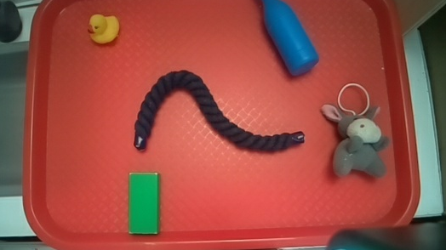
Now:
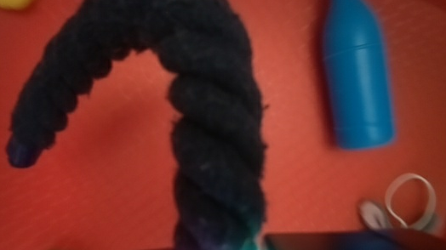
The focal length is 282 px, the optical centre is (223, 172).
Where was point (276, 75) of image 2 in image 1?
[248, 48]
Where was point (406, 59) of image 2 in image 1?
[320, 24]
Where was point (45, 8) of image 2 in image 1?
[123, 41]
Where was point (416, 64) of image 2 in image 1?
[328, 25]
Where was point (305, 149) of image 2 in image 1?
[276, 83]
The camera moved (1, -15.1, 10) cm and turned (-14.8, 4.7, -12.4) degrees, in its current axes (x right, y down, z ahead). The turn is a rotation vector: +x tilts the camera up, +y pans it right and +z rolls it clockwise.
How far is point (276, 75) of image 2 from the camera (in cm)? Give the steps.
Same point in image 1: (248, 48)
Lens distortion: small
Without the rotation = (248, 48) rotated by (14.8, -4.7, 12.4) degrees = (266, -43)
Shift in y = -43 − 75 = -118 px
Pixels from centre = -43 − 172 = -215 px
Depth = (focal length × move down − pixels from centre × move ahead) ÷ shift = (282 × (-15.1) − (-215) × 10) ÷ (-118) = (-4258.2 − (-2150)) ÷ (-118) = -2108.2 ÷ (-118) = 17.9 cm
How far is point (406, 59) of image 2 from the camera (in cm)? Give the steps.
Same point in image 1: (320, 24)
Lens distortion: too large to triangulate
Estimated depth ≈ 18.4 cm
